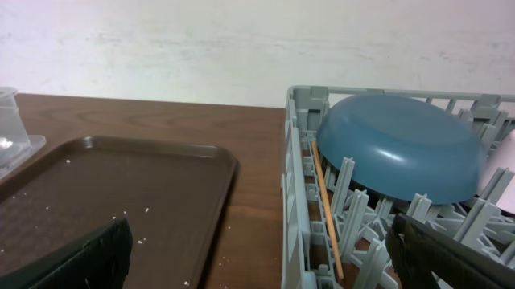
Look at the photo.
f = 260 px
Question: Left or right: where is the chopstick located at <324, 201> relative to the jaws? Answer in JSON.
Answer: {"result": "right"}

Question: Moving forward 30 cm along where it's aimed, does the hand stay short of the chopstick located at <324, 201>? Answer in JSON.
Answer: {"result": false}

